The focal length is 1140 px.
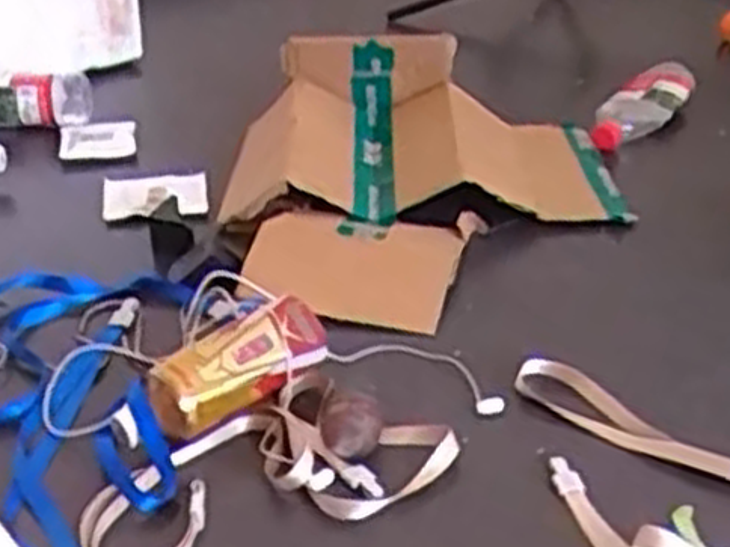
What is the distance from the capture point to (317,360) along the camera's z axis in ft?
3.095

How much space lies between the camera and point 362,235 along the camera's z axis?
3.641 feet

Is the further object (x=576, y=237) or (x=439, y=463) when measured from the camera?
(x=576, y=237)

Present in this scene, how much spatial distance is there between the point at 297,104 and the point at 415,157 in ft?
0.504

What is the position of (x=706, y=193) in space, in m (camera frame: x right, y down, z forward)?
(0.361, -0.084, 1.194)

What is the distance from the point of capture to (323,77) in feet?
4.407

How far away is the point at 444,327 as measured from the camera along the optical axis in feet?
3.496

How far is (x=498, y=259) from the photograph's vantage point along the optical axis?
1.135m

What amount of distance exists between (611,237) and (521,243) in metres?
0.094

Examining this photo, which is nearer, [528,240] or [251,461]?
[251,461]

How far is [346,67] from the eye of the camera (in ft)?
4.366

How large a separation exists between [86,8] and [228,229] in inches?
19.59

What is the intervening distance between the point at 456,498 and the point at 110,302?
39.1 cm

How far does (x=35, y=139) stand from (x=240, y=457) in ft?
1.947

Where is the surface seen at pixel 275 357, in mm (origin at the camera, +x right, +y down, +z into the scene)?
(-71, 67, 912)

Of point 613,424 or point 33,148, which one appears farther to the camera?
point 33,148

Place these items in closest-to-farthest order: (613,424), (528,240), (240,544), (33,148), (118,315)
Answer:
(240,544)
(613,424)
(118,315)
(528,240)
(33,148)

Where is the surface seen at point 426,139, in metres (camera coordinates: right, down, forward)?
(0.071, -0.156, 1.328)

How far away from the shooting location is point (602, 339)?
1.012 m

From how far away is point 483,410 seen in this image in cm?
93.9

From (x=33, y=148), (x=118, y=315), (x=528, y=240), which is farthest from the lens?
(x=33, y=148)

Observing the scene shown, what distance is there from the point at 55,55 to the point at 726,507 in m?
1.081

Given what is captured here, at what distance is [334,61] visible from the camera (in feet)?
4.409
